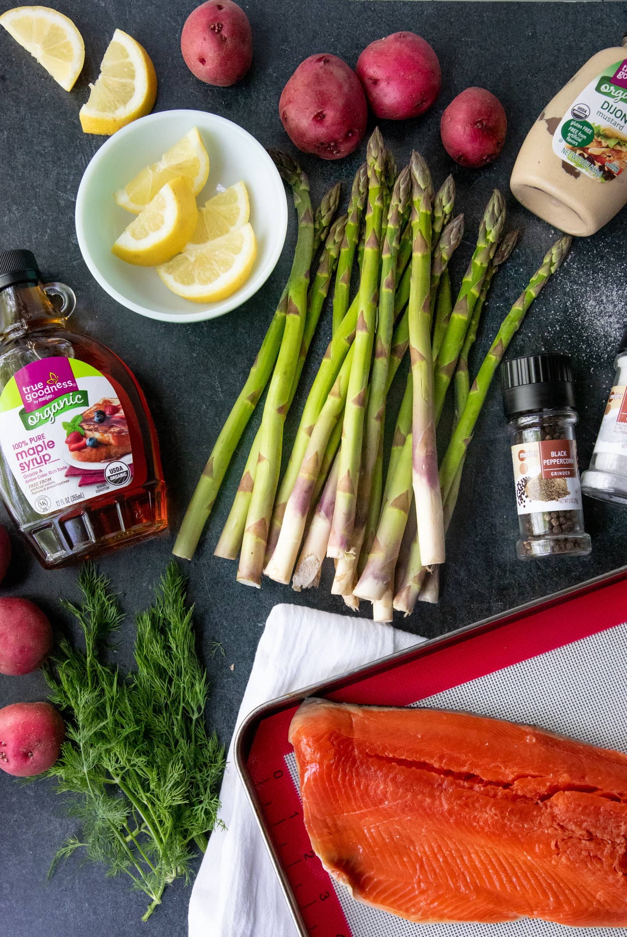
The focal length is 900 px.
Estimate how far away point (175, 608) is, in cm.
51.3
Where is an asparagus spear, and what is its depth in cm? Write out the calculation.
Position in the image: (361, 357)
Edge pixels: (338, 556), (376, 129)
Size in the image = √((376 - 338)² + (556 - 129)²) = 429 px
True size ≈ 23.7 cm
Depth = focal length · true size / size in the image = 900 · 23.7 / 429 = 49.7 cm
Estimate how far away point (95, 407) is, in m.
0.487
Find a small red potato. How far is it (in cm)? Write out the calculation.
Position in the image: (324, 108)
Edge pixels: (316, 55), (331, 158)
Size in the image = √((331 - 316)² + (158 - 55)²) = 104 px
True size ≈ 5.8 cm
Depth = focal length · true size / size in the image = 900 · 5.8 / 104 = 50.2 cm
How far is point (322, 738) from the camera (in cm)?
44.0
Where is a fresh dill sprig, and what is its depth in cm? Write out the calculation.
Position in the image: (135, 739)
Edge pixels: (93, 565), (146, 919)
Size in the image = √((146 - 93)² + (919 - 565)²) = 358 px
True size ≈ 20.1 cm
Depth = focal length · true size / size in the image = 900 · 20.1 / 358 = 50.5 cm
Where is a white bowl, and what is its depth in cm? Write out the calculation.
Position in the image: (222, 174)
Edge pixels: (85, 260), (267, 155)
Size in the image = √((267 - 85)² + (260 - 155)²) = 210 px
True size ≈ 11.9 cm
Depth = focal length · true size / size in the image = 900 · 11.9 / 210 = 51.0 cm
